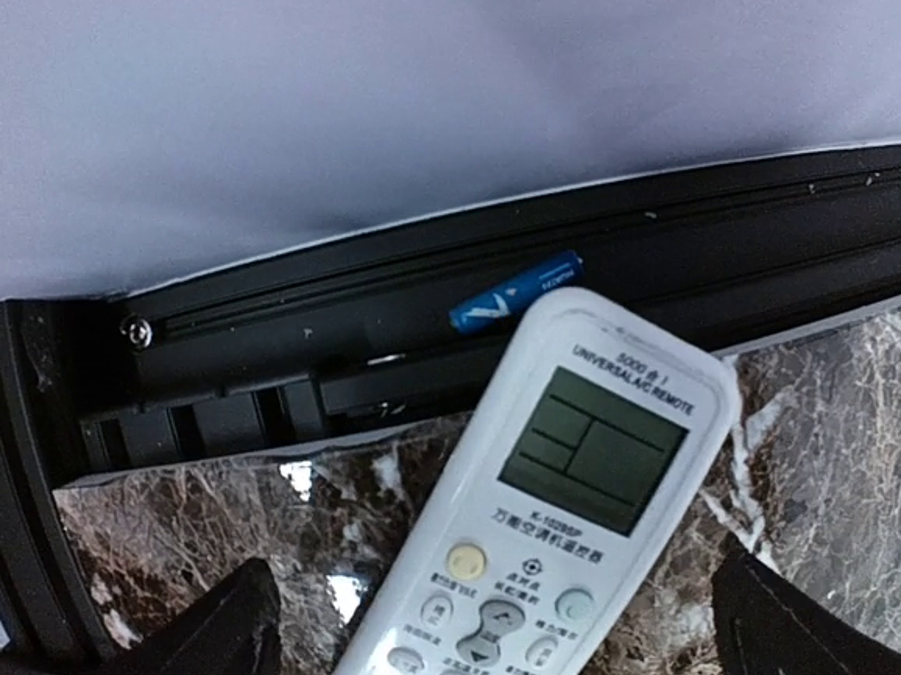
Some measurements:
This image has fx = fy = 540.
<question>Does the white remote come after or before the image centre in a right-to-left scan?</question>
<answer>Before.</answer>
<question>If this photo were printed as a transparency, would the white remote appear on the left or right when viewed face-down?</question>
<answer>Left.</answer>
